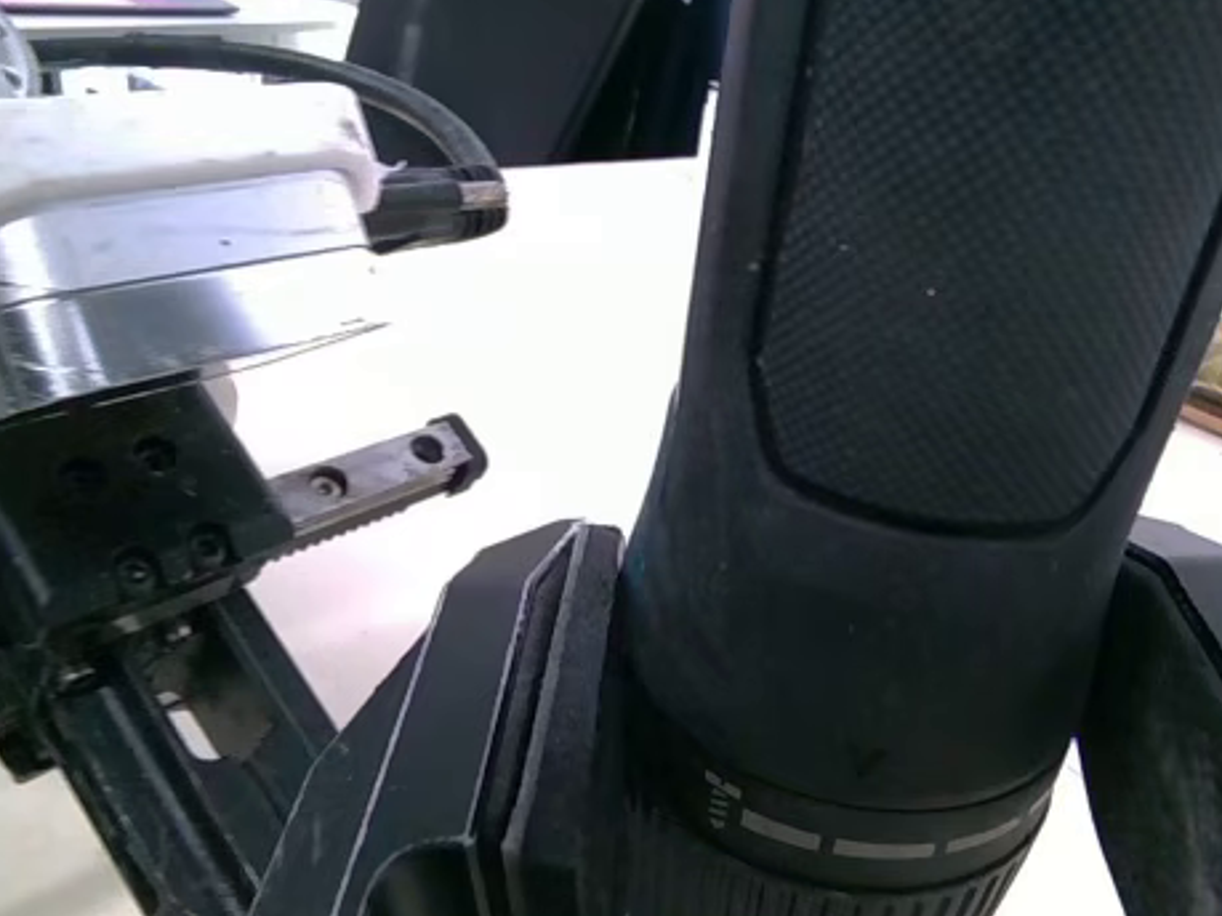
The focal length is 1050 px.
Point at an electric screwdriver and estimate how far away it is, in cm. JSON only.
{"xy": [1015, 94], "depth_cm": 5.9}
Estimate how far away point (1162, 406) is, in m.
0.068
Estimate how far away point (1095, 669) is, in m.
0.083
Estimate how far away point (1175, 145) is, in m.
0.060
